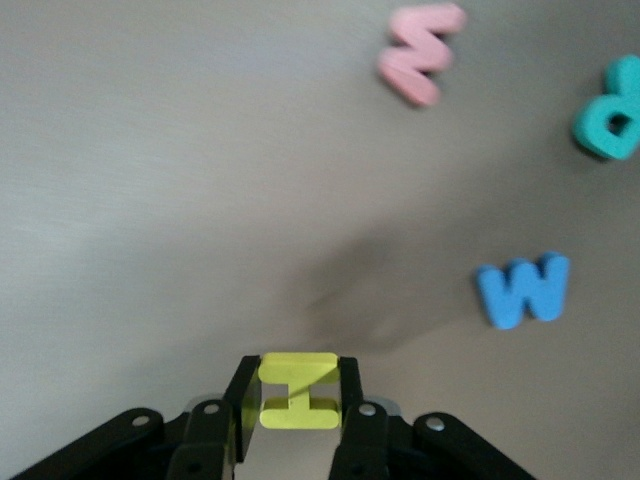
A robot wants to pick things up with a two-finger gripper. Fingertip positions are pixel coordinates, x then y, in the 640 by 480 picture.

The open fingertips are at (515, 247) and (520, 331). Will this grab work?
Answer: Yes

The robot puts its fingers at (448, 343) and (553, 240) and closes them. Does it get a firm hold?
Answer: No

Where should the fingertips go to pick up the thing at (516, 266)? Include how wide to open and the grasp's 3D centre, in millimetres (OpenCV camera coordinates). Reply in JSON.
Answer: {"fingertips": [[510, 213], [528, 359]], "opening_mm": 76, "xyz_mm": [92, 22, 180]}

